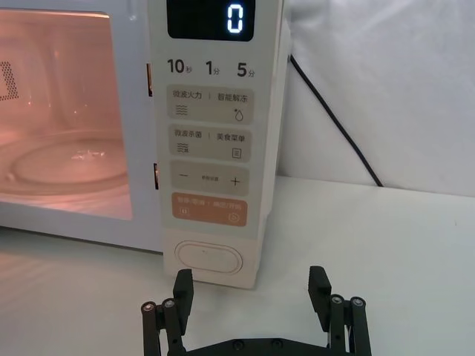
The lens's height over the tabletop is 0.203 m.
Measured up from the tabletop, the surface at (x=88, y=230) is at 0.028 m.
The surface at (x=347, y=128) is 0.089 m above the tabletop.
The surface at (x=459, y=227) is 0.000 m above the tabletop.
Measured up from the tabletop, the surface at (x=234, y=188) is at 0.108 m.
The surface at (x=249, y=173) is 0.121 m above the tabletop.
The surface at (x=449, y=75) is 0.177 m above the tabletop.
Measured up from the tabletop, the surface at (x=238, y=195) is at 0.103 m.
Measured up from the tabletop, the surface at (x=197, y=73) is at 0.184 m.
